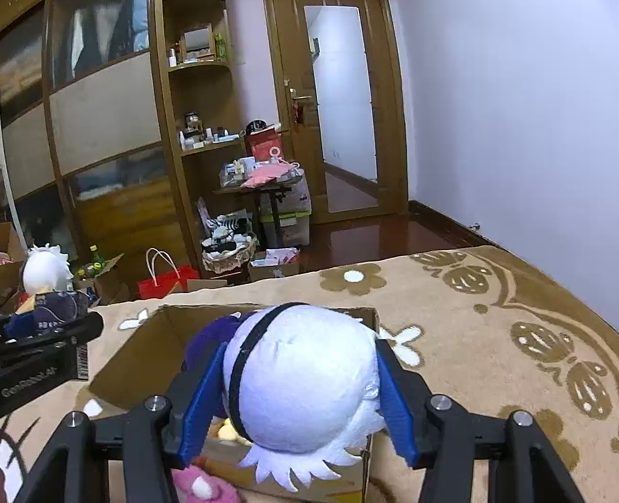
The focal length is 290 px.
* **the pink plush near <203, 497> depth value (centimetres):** 15.6
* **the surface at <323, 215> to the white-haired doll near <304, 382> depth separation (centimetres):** 205.9
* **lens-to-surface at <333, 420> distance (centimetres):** 8.7
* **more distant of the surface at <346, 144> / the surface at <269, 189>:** surface at <346, 144>
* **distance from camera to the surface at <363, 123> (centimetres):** 199.5
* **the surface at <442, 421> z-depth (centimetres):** 6.4
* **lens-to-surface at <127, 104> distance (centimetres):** 109.8
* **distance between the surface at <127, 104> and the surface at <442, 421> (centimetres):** 157.0
